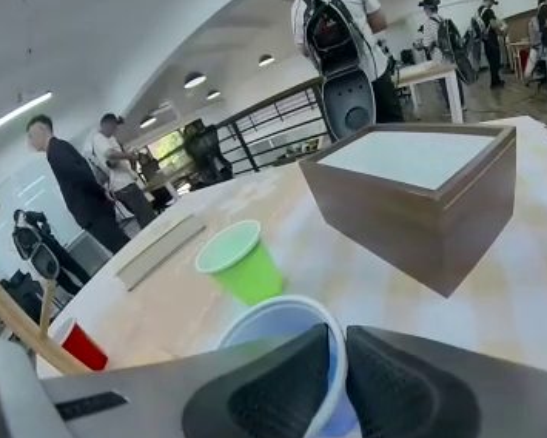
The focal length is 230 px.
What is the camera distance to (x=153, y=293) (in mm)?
407

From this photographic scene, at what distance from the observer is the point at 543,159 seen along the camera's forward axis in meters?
0.172

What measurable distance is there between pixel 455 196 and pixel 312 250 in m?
0.191

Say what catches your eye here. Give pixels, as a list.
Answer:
- blue plastic cup [284, 326]

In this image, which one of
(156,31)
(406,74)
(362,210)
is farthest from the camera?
(156,31)

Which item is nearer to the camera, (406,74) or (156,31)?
(406,74)

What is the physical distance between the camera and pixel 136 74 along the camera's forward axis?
3338 millimetres

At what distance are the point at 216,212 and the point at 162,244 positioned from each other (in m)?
0.155

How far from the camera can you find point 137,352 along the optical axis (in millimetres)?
287

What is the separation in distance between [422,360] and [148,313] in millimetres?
403

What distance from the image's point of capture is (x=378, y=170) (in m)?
0.168

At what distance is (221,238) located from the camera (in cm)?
25.0

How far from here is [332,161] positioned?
0.785 ft

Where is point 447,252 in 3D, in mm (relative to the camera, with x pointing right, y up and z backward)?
(112, -23, -124)

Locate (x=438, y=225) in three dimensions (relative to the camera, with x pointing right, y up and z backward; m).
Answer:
(0.098, -0.005, -0.116)

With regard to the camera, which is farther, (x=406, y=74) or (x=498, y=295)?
(x=406, y=74)

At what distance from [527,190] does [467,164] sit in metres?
0.159

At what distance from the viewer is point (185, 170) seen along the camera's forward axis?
298.3cm
